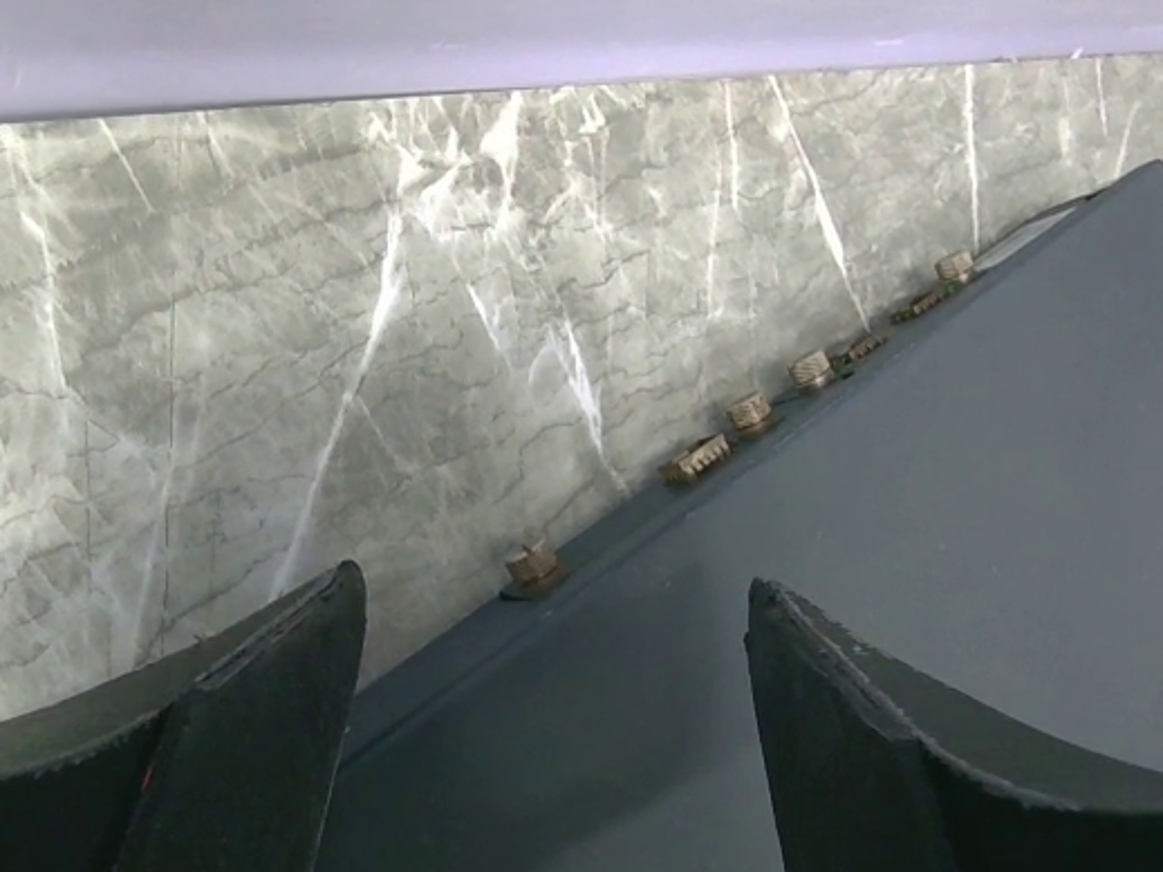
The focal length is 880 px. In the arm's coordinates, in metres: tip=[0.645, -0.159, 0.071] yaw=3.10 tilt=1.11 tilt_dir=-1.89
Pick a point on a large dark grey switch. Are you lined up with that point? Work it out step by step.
Large dark grey switch: pixel (1036, 505)
Going straight down, the gripper lands at: (505, 596)
Gap right in the image ~ 0.136 m
Gap up in the image ~ 0.026 m
Image right, in the arm's axes = (cos(yaw), sin(yaw)) = (cos(3.10), sin(3.10)) = (-0.999, 0.042)
Image up, in the arm's axes = (-sin(yaw), cos(yaw)) = (-0.042, -0.999)
Move = gap right * image right + gap up * image up = 0.136 * (-0.999, 0.042) + 0.026 * (-0.042, -0.999) = (-0.137, -0.020) m
New position = tip + move = (0.645, -0.159) + (-0.137, -0.020) = (0.508, -0.179) m
Length of the move = sqrt((-0.137)**2 + (-0.020)**2) = 0.138 m
Lined up (within 0.02 m)? 0.138 >= 0.02, so no
